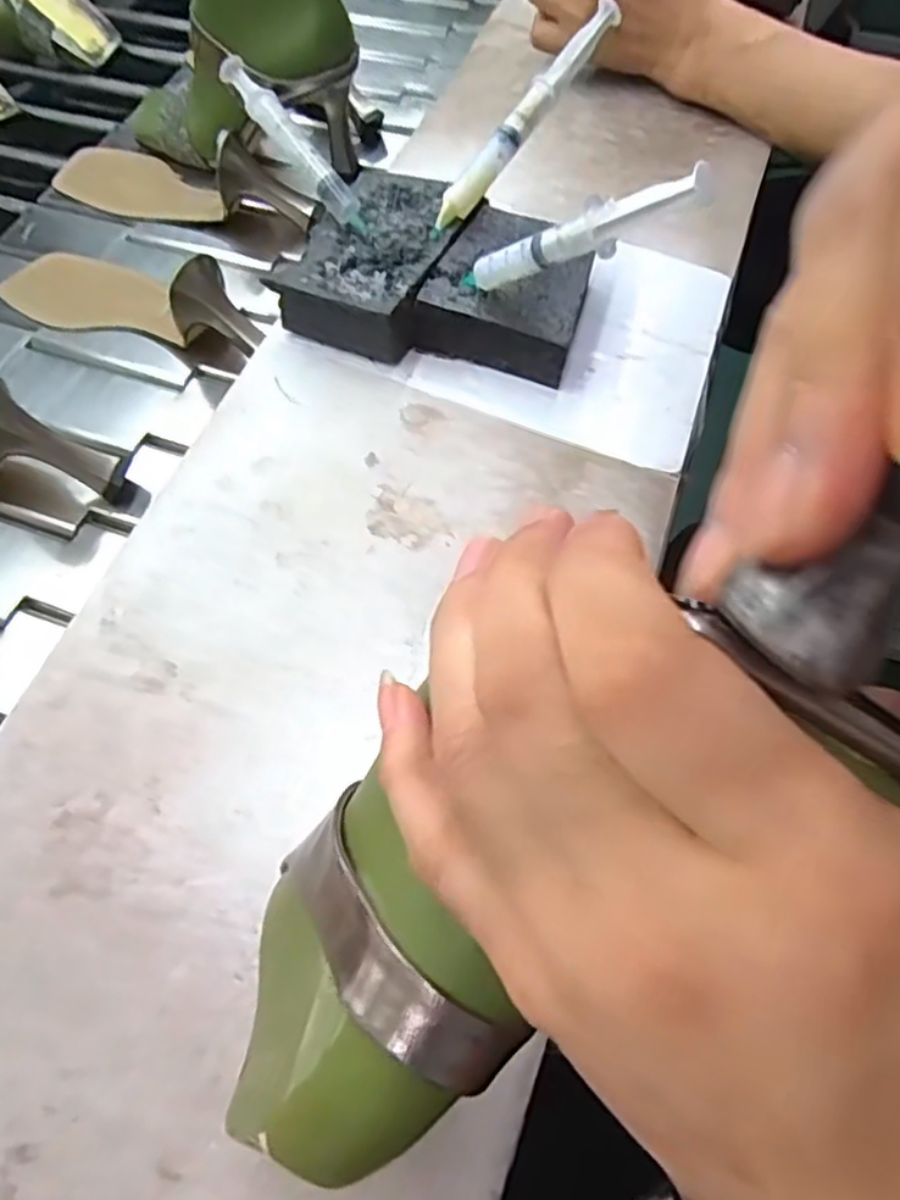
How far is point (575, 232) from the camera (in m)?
0.350
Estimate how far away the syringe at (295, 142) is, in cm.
43.2
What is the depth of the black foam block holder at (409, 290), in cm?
43.8
